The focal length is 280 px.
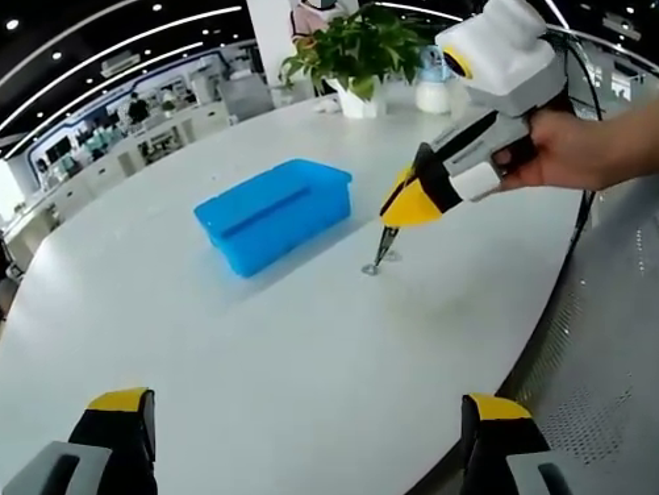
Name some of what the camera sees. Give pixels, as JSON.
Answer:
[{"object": "tweezers", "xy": [380, 248]}]

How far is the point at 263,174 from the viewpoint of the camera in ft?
1.205

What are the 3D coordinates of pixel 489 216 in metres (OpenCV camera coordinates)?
(0.199, -0.039, 0.301)

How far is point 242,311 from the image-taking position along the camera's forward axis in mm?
251

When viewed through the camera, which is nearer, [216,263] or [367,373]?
[367,373]

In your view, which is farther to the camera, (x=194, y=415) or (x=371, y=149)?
(x=371, y=149)

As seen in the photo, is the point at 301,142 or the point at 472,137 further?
the point at 301,142

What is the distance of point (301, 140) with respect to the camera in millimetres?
640

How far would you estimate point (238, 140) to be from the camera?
30.47 inches

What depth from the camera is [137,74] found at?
3.166 metres

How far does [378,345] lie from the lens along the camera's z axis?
202 mm

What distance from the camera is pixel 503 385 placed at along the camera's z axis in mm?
154

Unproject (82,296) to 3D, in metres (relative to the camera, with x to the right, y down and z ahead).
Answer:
(-0.401, 0.077, 0.313)

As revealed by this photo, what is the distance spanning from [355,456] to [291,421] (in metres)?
0.051

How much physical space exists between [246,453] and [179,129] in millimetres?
2966

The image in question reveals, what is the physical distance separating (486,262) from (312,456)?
23.1 centimetres

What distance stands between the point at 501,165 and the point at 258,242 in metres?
0.227

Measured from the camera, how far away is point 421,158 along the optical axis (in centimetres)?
20.5
